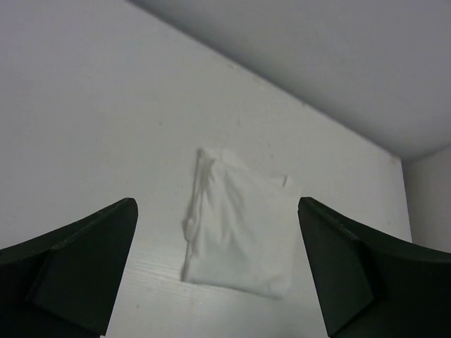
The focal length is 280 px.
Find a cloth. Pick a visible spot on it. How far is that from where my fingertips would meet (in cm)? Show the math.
Where the fingertips would meet: pixel (216, 203), depth ≈ 14.9 cm
Cloth: pixel (242, 225), depth ≈ 51.8 cm
Forward = object depth − fingertip depth = 51.8 − 14.9 = 36.9 cm
Right of the fingertips ≈ 3.3 cm
Down from the fingertips ≈ 8.3 cm
Distance = √(forward² + right² + down²) = √(36.9² + 3.3² + 8.3²) = 38.0 cm
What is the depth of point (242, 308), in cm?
47.0
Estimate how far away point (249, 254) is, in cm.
50.7
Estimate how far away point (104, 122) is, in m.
0.46
